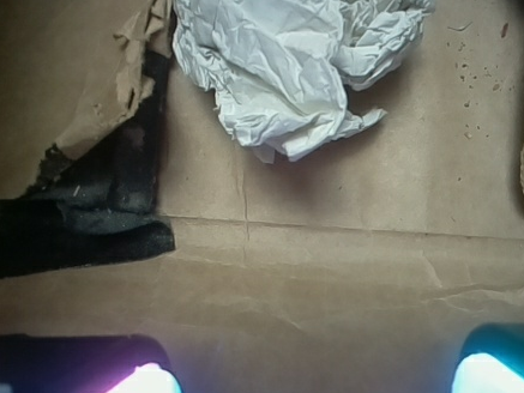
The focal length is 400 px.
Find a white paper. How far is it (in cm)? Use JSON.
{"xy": [291, 35], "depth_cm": 7.9}
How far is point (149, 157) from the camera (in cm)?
10.3
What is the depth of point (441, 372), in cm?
10.5
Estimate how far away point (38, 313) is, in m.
0.105
